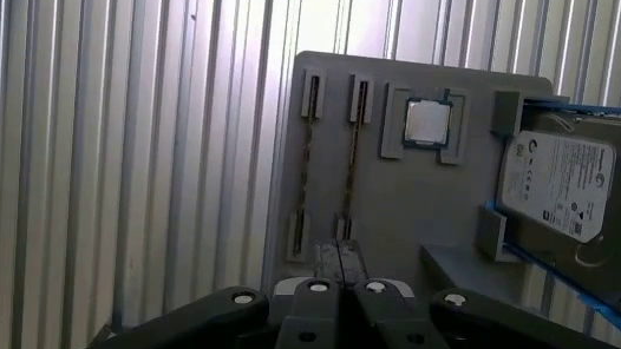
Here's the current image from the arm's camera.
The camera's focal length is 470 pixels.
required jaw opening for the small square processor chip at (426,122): 3.3 centimetres
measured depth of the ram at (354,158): 35.9 centimetres
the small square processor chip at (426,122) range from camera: 35.1 centimetres
